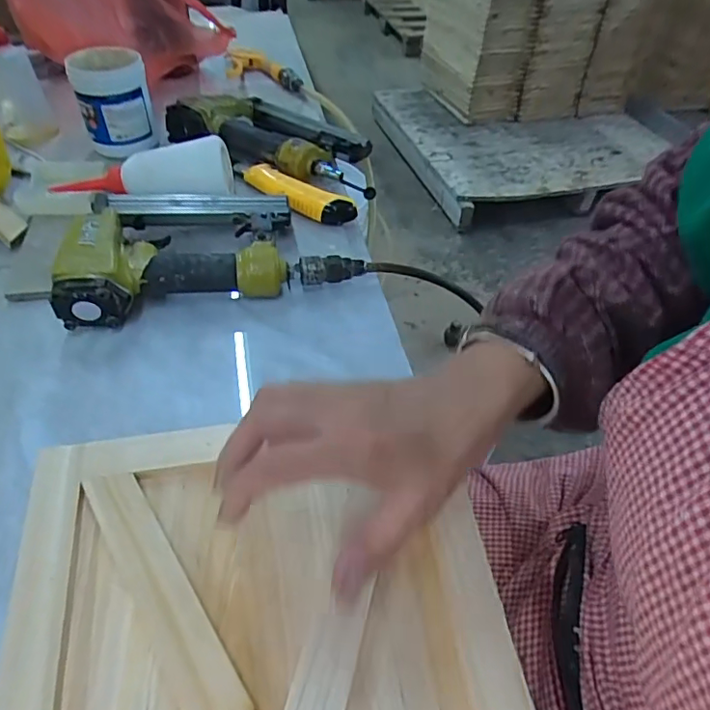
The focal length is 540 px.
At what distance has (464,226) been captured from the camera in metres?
1.775

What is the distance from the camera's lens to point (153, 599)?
28.1 centimetres

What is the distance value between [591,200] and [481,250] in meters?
0.441

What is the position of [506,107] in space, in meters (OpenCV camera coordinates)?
(0.568, -0.925, 2.030)

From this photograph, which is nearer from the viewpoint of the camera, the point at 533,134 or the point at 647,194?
the point at 647,194

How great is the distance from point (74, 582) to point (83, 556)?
0.54 inches

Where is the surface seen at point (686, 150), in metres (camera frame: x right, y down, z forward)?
(0.195, -0.120, 0.320)

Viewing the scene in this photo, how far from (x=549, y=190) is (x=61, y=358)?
1644 millimetres

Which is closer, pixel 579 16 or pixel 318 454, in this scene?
pixel 318 454

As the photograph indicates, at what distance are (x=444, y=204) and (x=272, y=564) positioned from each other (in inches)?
66.82

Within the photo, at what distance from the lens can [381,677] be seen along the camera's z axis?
0.261 m

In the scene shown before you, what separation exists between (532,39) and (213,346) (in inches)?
75.71

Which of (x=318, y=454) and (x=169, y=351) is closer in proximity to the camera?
(x=318, y=454)

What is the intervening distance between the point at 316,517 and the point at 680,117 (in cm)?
242.4

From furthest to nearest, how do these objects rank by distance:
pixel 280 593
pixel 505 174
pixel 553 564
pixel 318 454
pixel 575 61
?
pixel 575 61 → pixel 505 174 → pixel 553 564 → pixel 280 593 → pixel 318 454

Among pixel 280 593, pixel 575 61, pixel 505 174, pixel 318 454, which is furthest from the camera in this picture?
pixel 575 61

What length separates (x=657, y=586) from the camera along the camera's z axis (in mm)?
192

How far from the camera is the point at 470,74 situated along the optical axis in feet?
6.552

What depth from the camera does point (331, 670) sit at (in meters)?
0.263

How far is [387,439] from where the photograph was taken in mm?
252

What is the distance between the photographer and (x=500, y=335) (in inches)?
11.41

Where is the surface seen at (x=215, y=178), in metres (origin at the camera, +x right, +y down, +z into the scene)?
(-0.136, -0.171, 0.528)

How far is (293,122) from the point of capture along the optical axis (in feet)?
2.147
